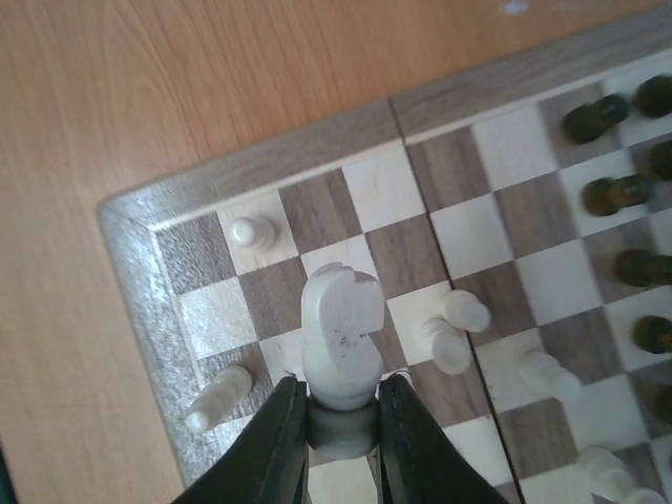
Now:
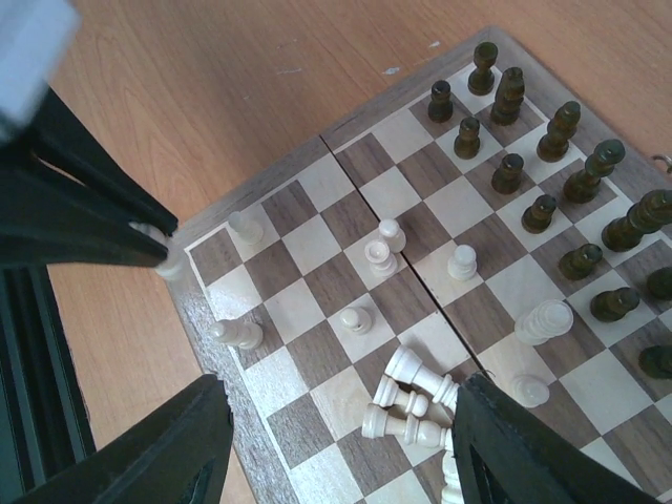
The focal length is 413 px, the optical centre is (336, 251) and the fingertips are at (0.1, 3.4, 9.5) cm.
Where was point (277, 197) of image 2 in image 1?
[305, 189]
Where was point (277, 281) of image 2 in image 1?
[284, 318]
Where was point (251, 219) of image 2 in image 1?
[259, 213]
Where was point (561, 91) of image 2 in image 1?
out of view
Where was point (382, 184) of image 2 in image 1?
[466, 217]
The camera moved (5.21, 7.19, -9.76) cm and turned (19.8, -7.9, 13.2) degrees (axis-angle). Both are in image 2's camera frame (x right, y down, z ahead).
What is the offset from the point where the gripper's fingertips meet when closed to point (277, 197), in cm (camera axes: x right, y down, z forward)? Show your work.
Match in image 1: (305, 189)
Lens distortion: small
Without the rotation = (305, 189) rotated by (-19.8, 7.9, -13.2) degrees = (365, 334)
Parallax in y = 334 - 197 = 137 px
Pixels from centre = 334 - 251 = 83 px
Depth = (focal length · move down - pixels from centre · move ahead) / parallax = (413 · 7.19 - 83 · (-9.76)) / 137 = (2969.47 - (-810.08)) / 137 = 3779.55 / 137 = 27.6 cm
Right of the camera = (x - centre x) · depth / focal length = (277 - 336) · 27.6 / 413 = -3.9 cm
Down from the camera = (y - centre y) · depth / focal length = (197 - 251) · 27.6 / 413 = -3.6 cm
From the fingertips = (right, down, depth) - fingertips = (-3.9, -3.6, 27.6) - (0.1, 3.4, 9.5) = (-4.0, -7.0, 18.1) cm
If I closed now, would that point be between the fingertips? no
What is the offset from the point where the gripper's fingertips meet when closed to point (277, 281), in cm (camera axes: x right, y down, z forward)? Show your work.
Match in image 1: (284, 318)
Lens distortion: small
Without the rotation = (284, 318) rotated by (-19.8, 7.9, -13.2) degrees = (375, 483)
Parallax in y = 483 - 281 = 202 px
Pixels from centre = 483 - 251 = 232 px
Depth = (focal length · move down - pixels from centre · move ahead) / parallax = (413 · 7.19 - 232 · (-9.76)) / 202 = (2969.47 - (-2264.32)) / 202 = 5233.79 / 202 = 25.9 cm
Right of the camera = (x - centre x) · depth / focal length = (277 - 336) · 25.9 / 413 = -3.7 cm
Down from the camera = (y - centre y) · depth / focal length = (281 - 251) · 25.9 / 413 = 1.9 cm
From the fingertips = (right, down, depth) - fingertips = (-3.7, 1.9, 25.9) - (0.1, 3.4, 9.5) = (-3.8, -1.5, 16.4) cm
If I closed now, would that point be between the fingertips? no
